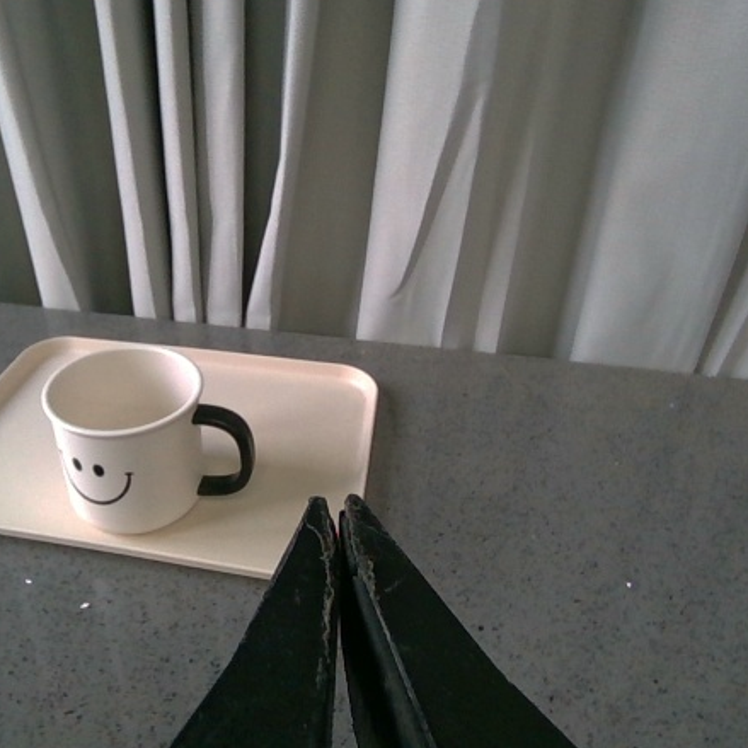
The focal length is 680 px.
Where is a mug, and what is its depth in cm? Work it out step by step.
Position in the image: (123, 408)
Edge pixels: (126, 347), (175, 519)
Apparent size = sqrt((175 - 126)**2 + (519 - 347)**2) = 179 px
Actual size ~ 11.6 cm
Distance = focal length * actual size / apparent size = 680 * 11.6 / 179 = 44.1 cm
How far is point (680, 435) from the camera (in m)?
0.511
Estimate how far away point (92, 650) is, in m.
0.359
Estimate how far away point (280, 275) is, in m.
0.612
